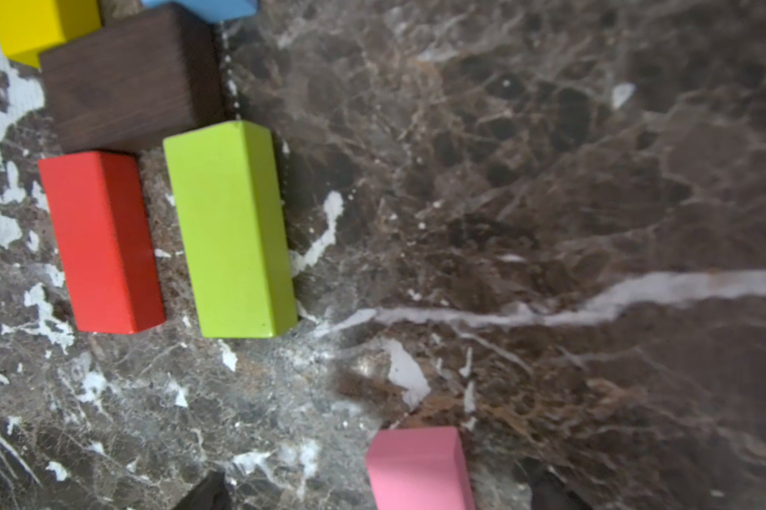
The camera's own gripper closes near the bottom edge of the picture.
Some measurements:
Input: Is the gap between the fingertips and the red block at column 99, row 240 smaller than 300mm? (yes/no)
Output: Yes.
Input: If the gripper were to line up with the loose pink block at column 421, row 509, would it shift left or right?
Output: Right.
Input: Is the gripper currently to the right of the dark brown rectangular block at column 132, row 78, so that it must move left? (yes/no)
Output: Yes.
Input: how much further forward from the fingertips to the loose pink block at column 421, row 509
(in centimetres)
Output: ~0.5cm.
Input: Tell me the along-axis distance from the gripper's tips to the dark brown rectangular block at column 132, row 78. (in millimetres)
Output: ~56mm.
